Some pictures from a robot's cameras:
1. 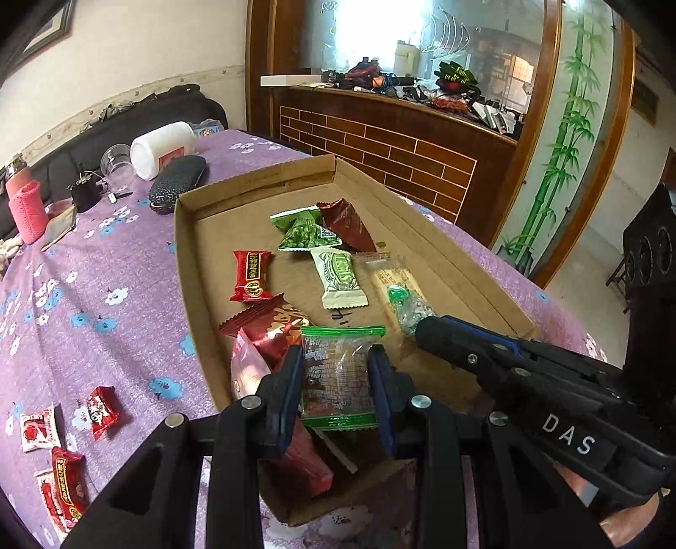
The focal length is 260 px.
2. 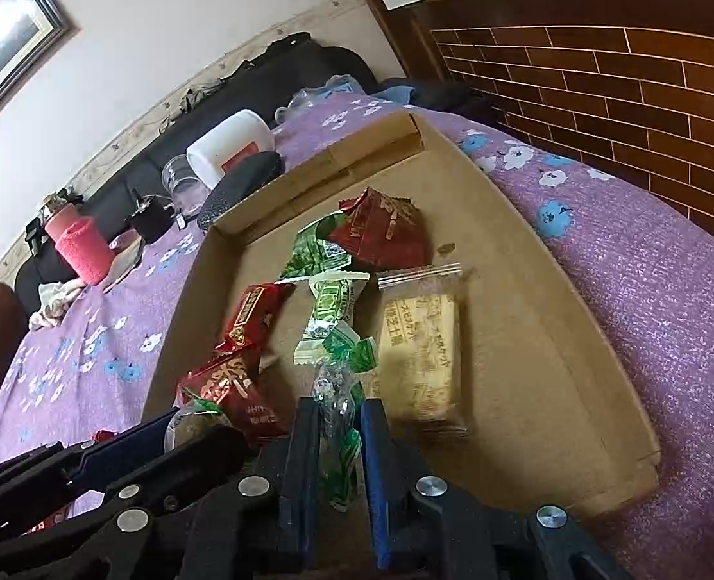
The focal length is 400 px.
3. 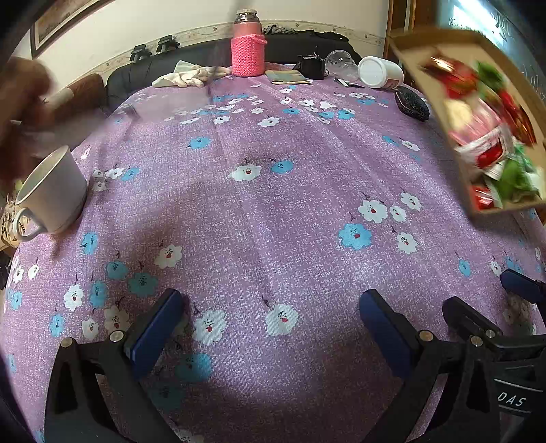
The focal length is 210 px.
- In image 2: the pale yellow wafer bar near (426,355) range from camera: 6.3 inches
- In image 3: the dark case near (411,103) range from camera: 10.5 inches
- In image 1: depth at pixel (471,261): 7.8 inches
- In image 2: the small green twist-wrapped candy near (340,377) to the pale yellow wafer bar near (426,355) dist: 1.8 inches
